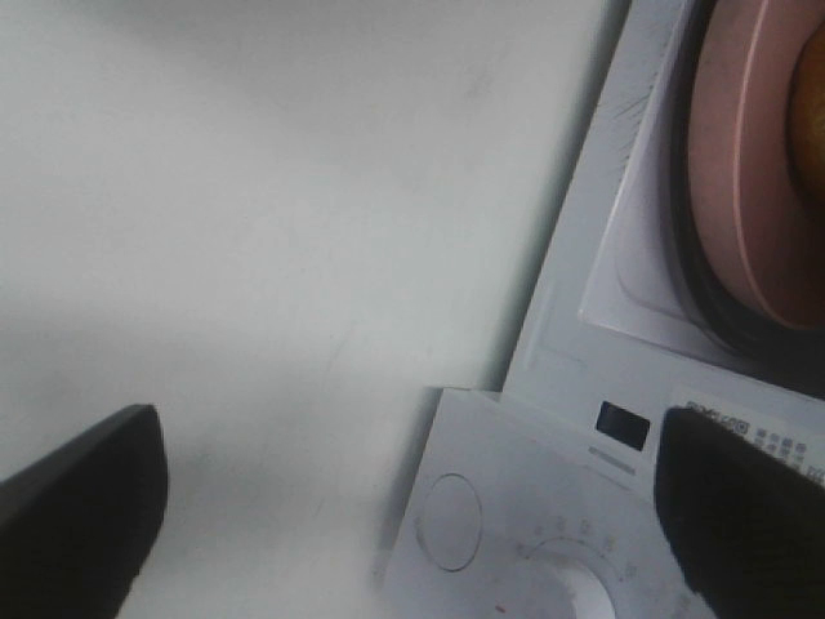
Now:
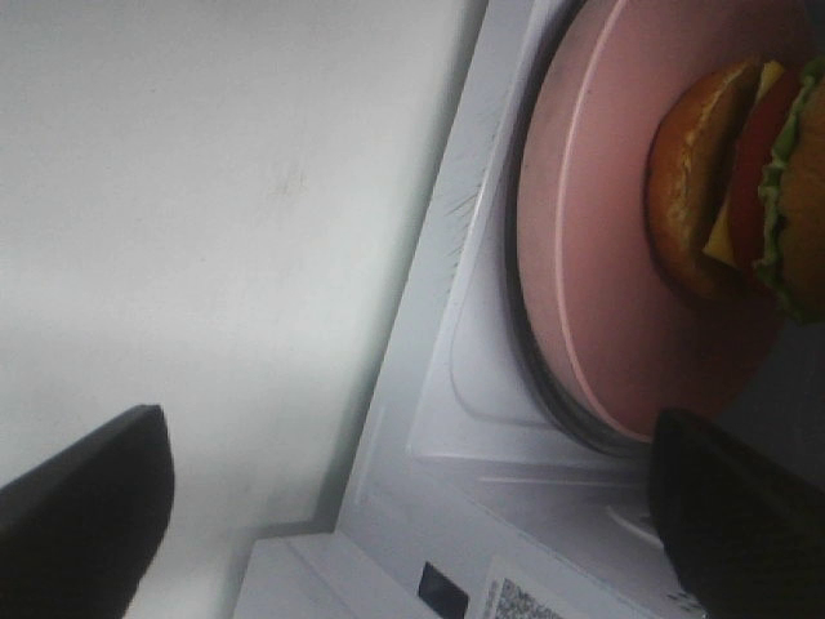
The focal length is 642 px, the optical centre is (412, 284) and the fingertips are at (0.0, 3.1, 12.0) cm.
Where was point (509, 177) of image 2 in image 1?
[677, 83]
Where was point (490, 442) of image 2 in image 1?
[644, 323]
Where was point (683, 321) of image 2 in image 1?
[809, 237]
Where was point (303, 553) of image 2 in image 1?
[483, 401]
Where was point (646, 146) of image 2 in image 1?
[792, 66]
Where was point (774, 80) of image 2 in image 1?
out of view
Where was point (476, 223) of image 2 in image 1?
[647, 121]
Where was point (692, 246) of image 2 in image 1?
out of view
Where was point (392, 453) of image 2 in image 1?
[562, 319]
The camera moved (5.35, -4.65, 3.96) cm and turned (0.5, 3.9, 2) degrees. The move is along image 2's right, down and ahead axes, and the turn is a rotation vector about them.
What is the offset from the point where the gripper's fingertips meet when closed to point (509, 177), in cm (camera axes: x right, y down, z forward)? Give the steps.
Match in image 1: (677, 83)
Lens distortion: small
With the camera's turn undone = (677, 83) rotated by (-0.5, -3.9, -2) degrees = (620, 86)
Disparity in x = 620 - 509 = 111 px
Pixels from centre = 620 - 412 = 208 px
Depth = (focal length × move right - pixels from centre × move ahead) / disparity = (642 × 5.35 - 208 × 3.96) / 111 = (3434.7 - 823.68) / 111 = 2611.02 / 111 = 23.5 cm
Right of the camera = (x - centre x) × depth / focal length = (509 - 412) × 23.5 / 642 = 3.6 cm
Down from the camera = (y - centre y) × depth / focal length = (177 - 284) × 23.5 / 642 = -3.9 cm
Offset = (right, down, depth) - fingertips = (3.6, -3.9, 23.5) - (0.0, 3.1, 12.0) = (3.6, -7.0, 11.5) cm
Would the fingertips close on that exact spot? no
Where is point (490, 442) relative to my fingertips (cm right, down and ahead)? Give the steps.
Match in image 1: (644, 323)
Lens distortion: small
With the camera's turn undone = (644, 323) rotated by (-0.5, -3.9, -2) degrees = (597, 321)
Disparity in y = 321 - 442 = -121 px
Pixels from centre = 321 - 284 = 37 px
Depth = (focal length × move down - pixels from centre × move ahead) / disparity = (642 × (-4.65) - 37 × 3.96) / (-121) = (-2985.3 - 146.52) / (-121) = -3131.82 / (-121) = 25.9 cm
Right of the camera = (x - centre x) × depth / focal length = (490 - 412) × 25.9 / 642 = 3.1 cm
Down from the camera = (y - centre y) × depth / focal length = (442 - 284) × 25.9 / 642 = 6.4 cm
Offset = (right, down, depth) - fingertips = (3.1, 6.4, 25.9) - (0.0, 3.1, 12.0) = (3.1, 3.3, 13.9) cm
Would the fingertips close on that exact spot? no
